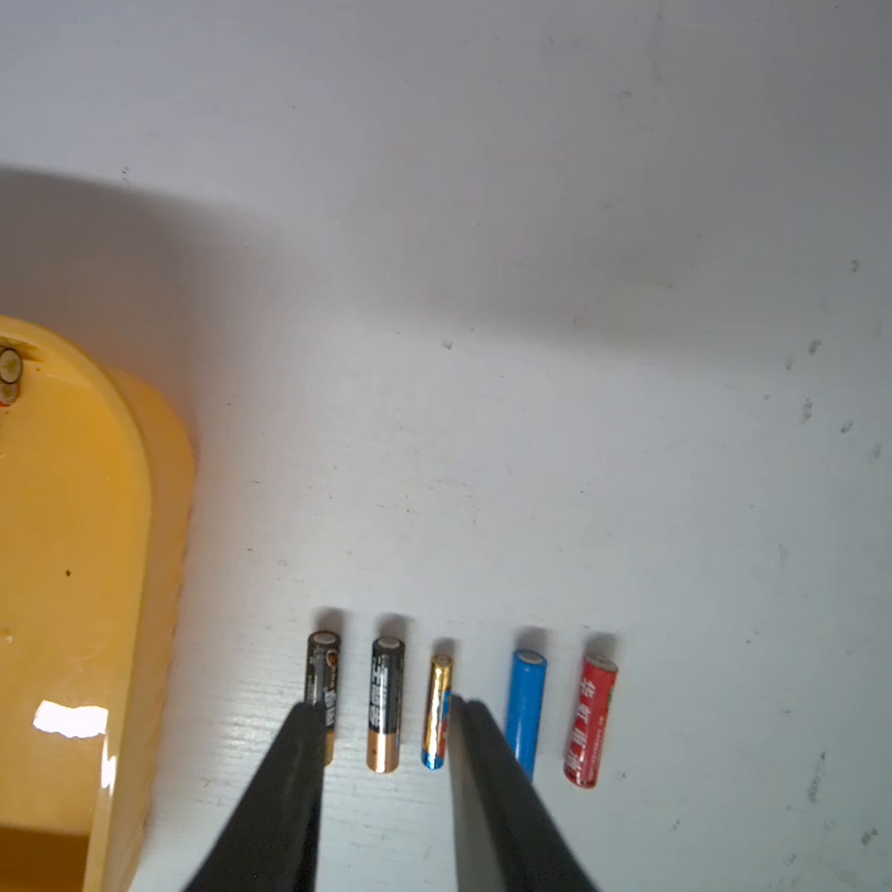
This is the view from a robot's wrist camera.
Along the gripper's pointing direction, would the storage box @ (153, 493) lie beyond a 130 millimeters advance?

no

How far to the side of the end effector does the storage box @ (153, 493) lie?

67 millimeters to the left

How much up or down, in tool terms, separates the jaws' aim from the storage box @ (153, 493)?

9 millimeters up

